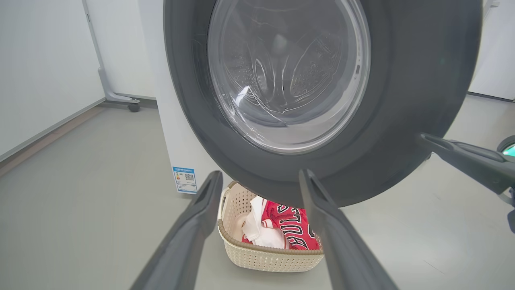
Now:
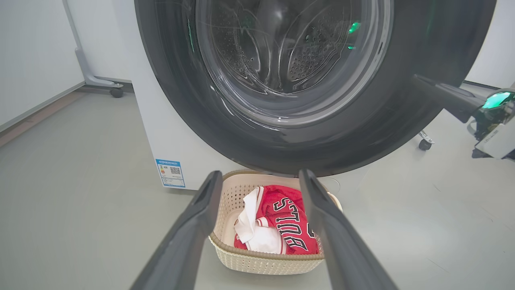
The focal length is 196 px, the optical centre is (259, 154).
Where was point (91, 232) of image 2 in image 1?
[114, 231]
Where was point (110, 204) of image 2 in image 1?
[130, 206]
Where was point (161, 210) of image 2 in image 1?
[176, 213]
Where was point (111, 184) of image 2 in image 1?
[131, 189]
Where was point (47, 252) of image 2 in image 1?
[76, 248]
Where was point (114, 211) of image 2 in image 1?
[134, 213]
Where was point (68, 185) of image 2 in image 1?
[94, 189]
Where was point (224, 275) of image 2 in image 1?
[232, 272]
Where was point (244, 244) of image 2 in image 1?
[251, 242]
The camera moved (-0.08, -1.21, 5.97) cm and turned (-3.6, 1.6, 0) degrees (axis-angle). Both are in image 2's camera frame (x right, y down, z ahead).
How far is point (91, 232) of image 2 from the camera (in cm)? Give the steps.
In image 1: (114, 231)
Lens distortion: too large to triangulate
Estimated depth ≈ 43.0 cm
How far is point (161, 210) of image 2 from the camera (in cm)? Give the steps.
In image 1: (176, 213)
Lens distortion: small
Without the rotation = (176, 213) rotated by (3.6, -1.6, 0) degrees = (171, 200)
Parallax in x = 171 - 161 = 10 px
Pixels from centre = 171 - 259 = -88 px
Depth = (focal length × move right - pixels from centre × move ahead) / parallax = (196 × (-0.08) - (-88) × 5.97) / 10 = (-15.68 - (-525.36)) / 10 = 509.68 / 10 = 51.0 cm
